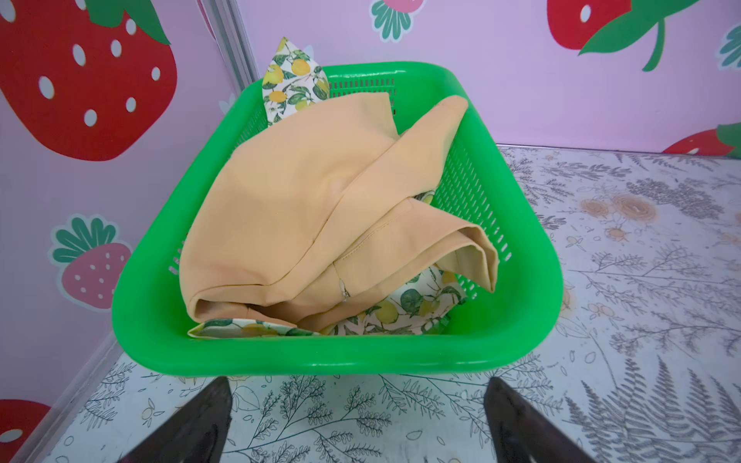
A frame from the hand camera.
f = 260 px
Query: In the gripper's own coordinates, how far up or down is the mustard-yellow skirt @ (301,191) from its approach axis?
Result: Move 2.0 cm up.
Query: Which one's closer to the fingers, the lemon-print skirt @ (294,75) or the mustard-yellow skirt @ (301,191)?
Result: The mustard-yellow skirt is the closer one.
